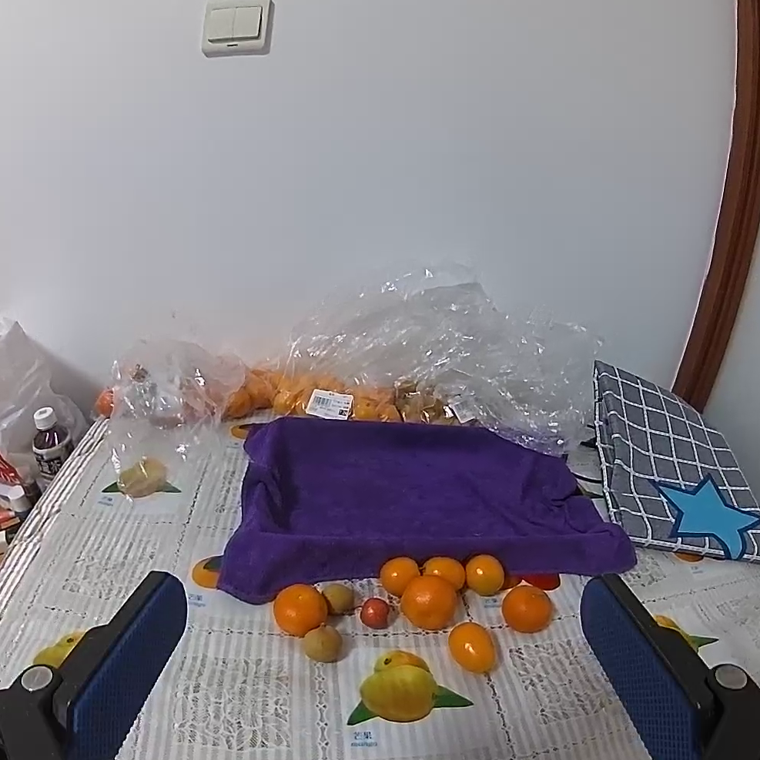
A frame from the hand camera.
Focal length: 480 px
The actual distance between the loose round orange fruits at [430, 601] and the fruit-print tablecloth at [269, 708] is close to 6 inches.
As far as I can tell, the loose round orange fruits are 13 inches from the camera.
